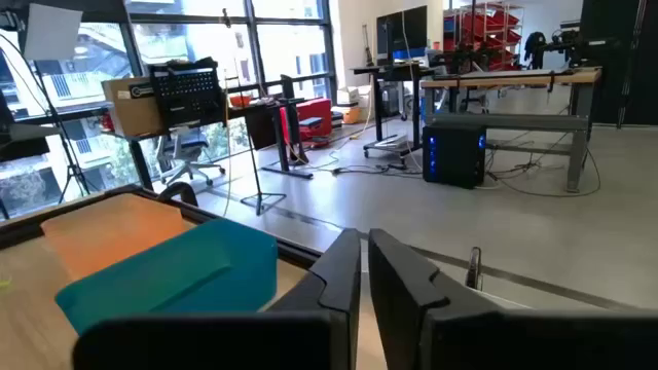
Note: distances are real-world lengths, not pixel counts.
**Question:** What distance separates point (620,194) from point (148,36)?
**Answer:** around 15.4 ft

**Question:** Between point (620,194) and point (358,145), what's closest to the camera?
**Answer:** point (620,194)

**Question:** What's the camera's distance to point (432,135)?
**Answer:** around 9.6 ft

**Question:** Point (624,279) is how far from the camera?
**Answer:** around 5.3 ft

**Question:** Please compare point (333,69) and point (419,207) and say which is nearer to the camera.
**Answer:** point (419,207)

